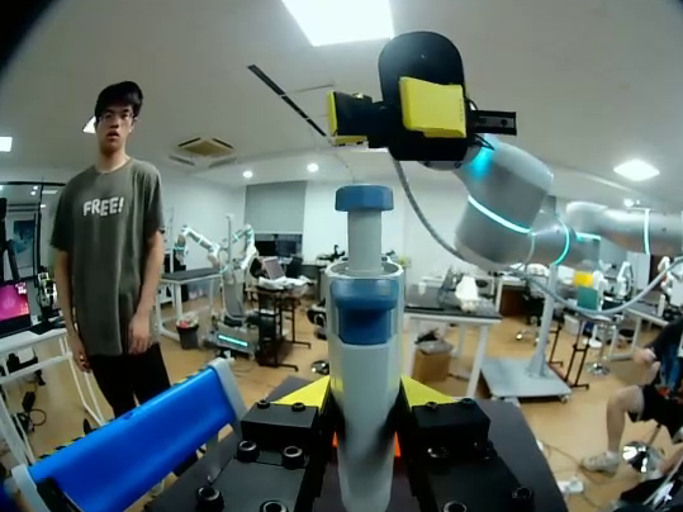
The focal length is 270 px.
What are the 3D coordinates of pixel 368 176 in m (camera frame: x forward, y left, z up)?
(5.194, -0.511, 1.585)

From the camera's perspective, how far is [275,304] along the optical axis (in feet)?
9.823

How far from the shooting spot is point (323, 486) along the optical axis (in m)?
0.341

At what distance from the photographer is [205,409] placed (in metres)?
0.229

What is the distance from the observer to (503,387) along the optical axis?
5.595 ft

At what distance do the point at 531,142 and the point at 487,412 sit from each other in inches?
132.47

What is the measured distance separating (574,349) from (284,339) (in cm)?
303.6

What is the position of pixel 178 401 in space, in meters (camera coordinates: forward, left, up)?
(0.201, 0.166, -0.138)

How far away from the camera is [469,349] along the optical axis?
279.2 centimetres

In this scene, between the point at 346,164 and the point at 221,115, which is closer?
the point at 221,115

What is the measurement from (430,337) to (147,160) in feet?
16.464

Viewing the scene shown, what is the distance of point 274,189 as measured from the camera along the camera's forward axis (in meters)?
5.965

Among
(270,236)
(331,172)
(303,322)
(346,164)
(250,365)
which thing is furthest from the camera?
(270,236)

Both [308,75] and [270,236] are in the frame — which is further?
[270,236]

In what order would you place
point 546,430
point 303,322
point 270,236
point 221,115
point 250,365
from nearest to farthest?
point 546,430 → point 250,365 → point 221,115 → point 303,322 → point 270,236

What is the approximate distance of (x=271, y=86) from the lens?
2106 millimetres

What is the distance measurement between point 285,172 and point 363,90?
3.187 meters

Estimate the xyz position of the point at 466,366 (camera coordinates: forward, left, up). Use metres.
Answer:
(2.333, -1.256, -1.108)

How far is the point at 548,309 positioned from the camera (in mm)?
1820

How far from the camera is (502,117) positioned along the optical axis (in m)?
0.143

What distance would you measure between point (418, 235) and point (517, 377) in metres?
3.546

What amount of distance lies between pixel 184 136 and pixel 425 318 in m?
3.646

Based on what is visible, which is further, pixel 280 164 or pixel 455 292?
pixel 280 164
